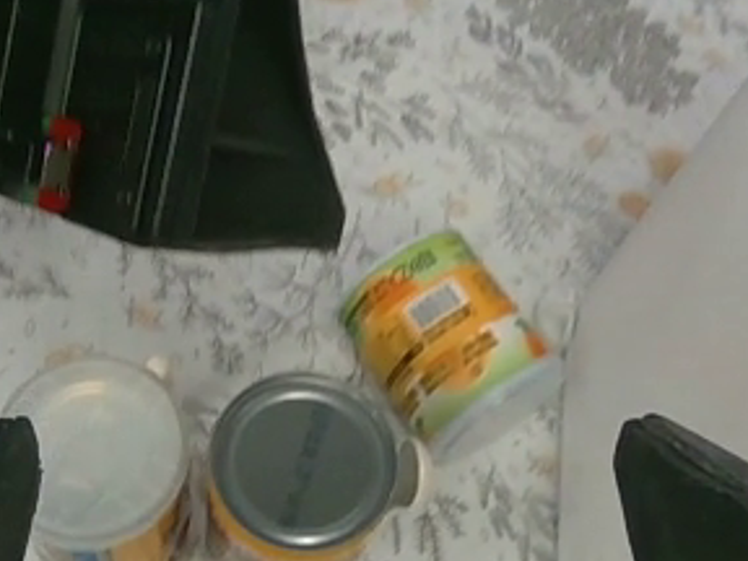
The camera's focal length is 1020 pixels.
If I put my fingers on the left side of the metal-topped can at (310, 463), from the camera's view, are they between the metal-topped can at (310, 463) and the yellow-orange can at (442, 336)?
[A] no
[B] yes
[A] no
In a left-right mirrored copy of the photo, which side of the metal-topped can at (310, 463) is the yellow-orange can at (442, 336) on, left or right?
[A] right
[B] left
[B] left
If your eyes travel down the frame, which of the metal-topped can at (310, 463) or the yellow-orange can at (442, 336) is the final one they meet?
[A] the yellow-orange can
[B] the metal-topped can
[B] the metal-topped can
